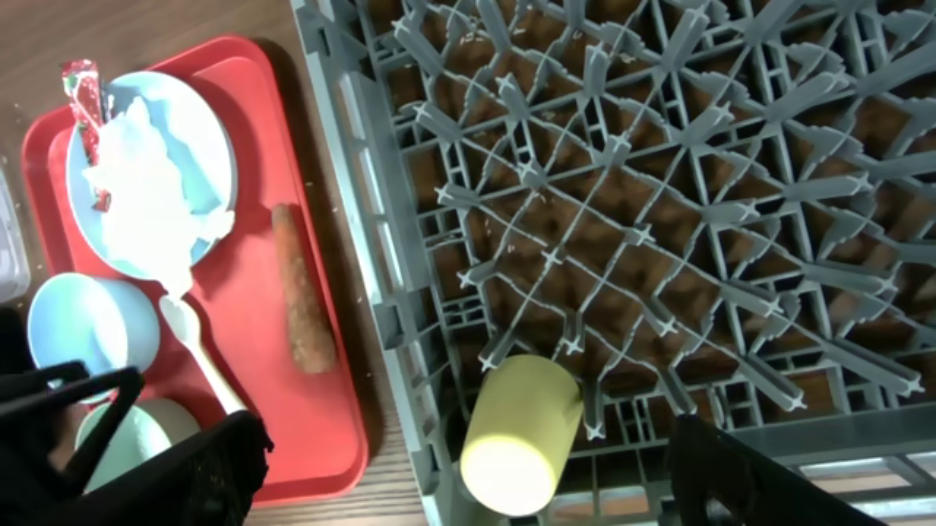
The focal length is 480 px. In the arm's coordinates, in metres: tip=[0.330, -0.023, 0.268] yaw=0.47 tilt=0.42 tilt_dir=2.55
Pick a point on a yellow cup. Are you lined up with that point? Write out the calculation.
Yellow cup: pixel (528, 409)
Going straight down, the gripper lands at: (540, 287)
Offset right in the image ≈ -0.001 m
Offset up in the image ≈ -0.067 m
Image right, in the arm's axes = (cos(yaw), sin(yaw)) = (cos(0.47), sin(0.47)) = (0.892, 0.453)
Image up, in the arm's axes = (-sin(yaw), cos(yaw)) = (-0.453, 0.892)
Move = offset right · image right + offset up · image up = -0.001 · (0.892, 0.453) + (-0.067) · (-0.453, 0.892) = (0.029, -0.060) m
Goal = tip + move = (0.330, -0.023) + (0.029, -0.060) = (0.359, -0.083) m
Length of the move = √(0.029² + (-0.060)²) = 0.067 m
Lined up (within 0.02 m)? 0.067 ≥ 0.02, so no
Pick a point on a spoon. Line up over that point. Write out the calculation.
Spoon: pixel (180, 314)
Going straight down, the gripper lands at: (540, 287)
Offset right in the image ≈ -0.328 m
Offset up in the image ≈ -0.036 m
Image right, in the arm's axes = (cos(yaw), sin(yaw)) = (cos(0.47), sin(0.47)) = (0.892, 0.453)
Image up, in the arm's axes = (-sin(yaw), cos(yaw)) = (-0.453, 0.892)
Move = offset right · image right + offset up · image up = -0.328 · (0.892, 0.453) + (-0.036) · (-0.453, 0.892) = (-0.276, -0.181) m
Goal = tip + move = (0.330, -0.023) + (-0.276, -0.181) = (0.054, -0.204) m
Length of the move = √((-0.276)² + (-0.181)²) = 0.330 m
Lined up before the move (within 0.02 m)? 0.330 ≥ 0.02, so no
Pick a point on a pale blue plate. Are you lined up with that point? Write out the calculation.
Pale blue plate: pixel (183, 117)
Going straight down, the gripper lands at: (540, 287)
Offset right in the image ≈ -0.320 m
Offset up in the image ≈ 0.142 m
Image right, in the arm's axes = (cos(yaw), sin(yaw)) = (cos(0.47), sin(0.47)) = (0.892, 0.453)
Image up, in the arm's axes = (-sin(yaw), cos(yaw)) = (-0.453, 0.892)
Move = offset right · image right + offset up · image up = -0.320 · (0.892, 0.453) + 0.142 · (-0.453, 0.892) = (-0.350, -0.018) m
Goal = tip + move = (0.330, -0.023) + (-0.350, -0.018) = (-0.020, -0.041) m
Length of the move = √((-0.350)² + (-0.018)²) = 0.350 m
Lined up (within 0.02 m)? 0.350 ≥ 0.02, so no
